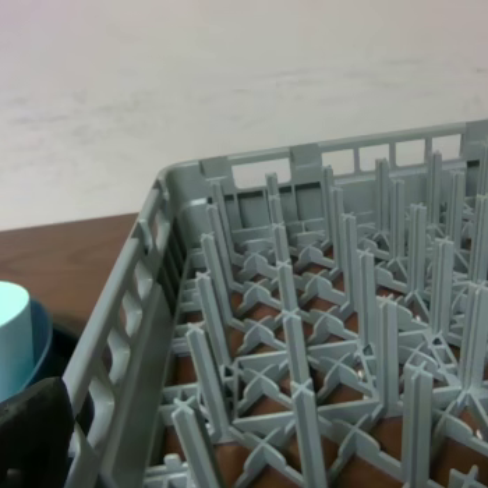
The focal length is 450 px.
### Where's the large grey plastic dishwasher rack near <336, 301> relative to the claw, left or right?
right

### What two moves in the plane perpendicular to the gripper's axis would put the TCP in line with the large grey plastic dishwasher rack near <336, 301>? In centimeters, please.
3 centimeters to the right; 13 centimeters down

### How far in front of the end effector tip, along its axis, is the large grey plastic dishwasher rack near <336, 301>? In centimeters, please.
27 centimeters

